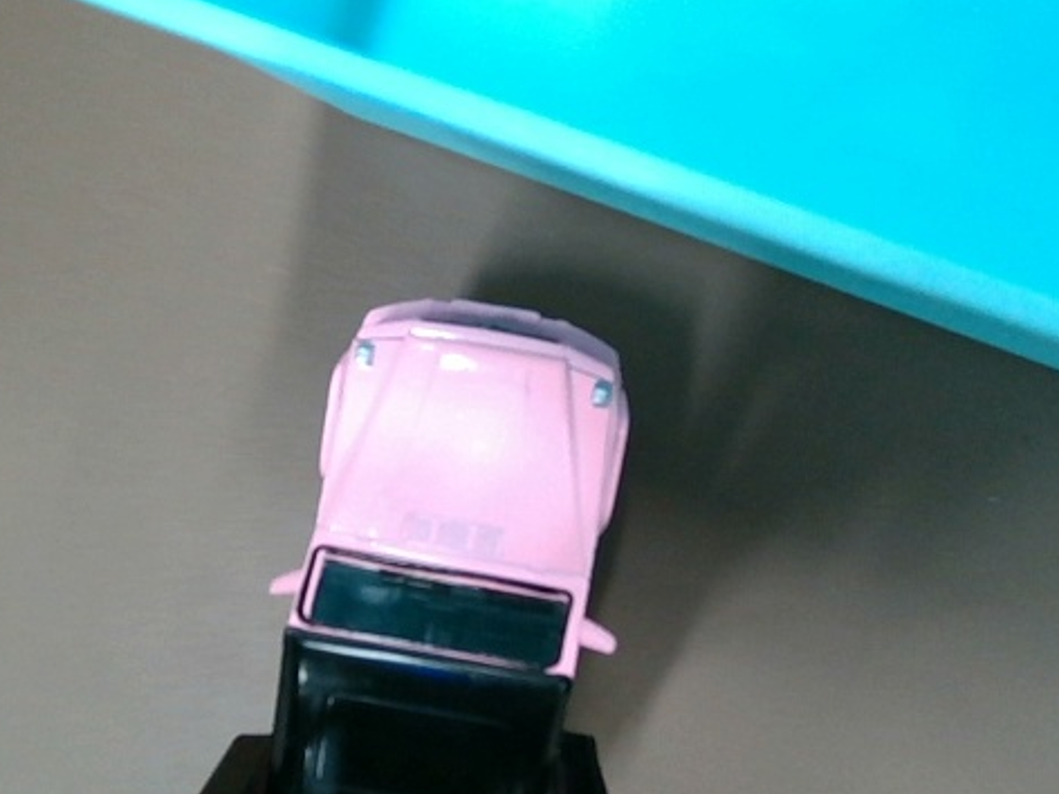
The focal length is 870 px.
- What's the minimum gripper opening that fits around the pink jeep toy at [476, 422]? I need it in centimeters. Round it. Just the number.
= 5
